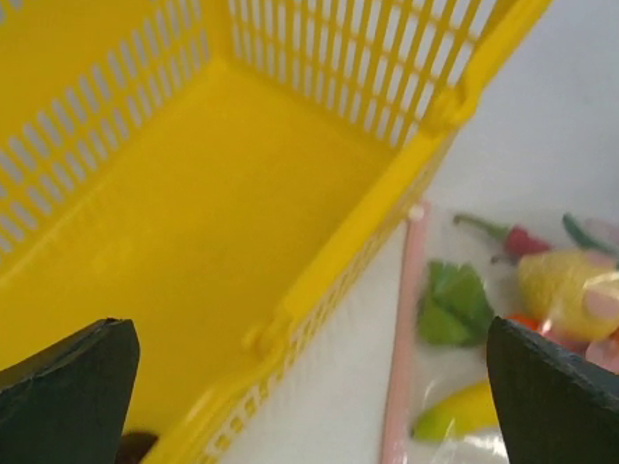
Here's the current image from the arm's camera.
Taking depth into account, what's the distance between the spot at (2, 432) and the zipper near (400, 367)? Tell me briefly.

~0.426 m

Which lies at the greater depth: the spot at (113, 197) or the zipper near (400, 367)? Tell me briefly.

The spot at (113, 197) is farther.

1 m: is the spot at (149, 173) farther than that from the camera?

No.

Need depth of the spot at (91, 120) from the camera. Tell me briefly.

It's about 0.538 m away.

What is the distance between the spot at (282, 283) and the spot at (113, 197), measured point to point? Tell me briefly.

Around 0.185 m, point to point.

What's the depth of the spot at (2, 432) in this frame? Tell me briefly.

Around 0.086 m.

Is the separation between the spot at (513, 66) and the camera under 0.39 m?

No.

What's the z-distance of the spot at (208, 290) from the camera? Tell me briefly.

Around 0.523 m.

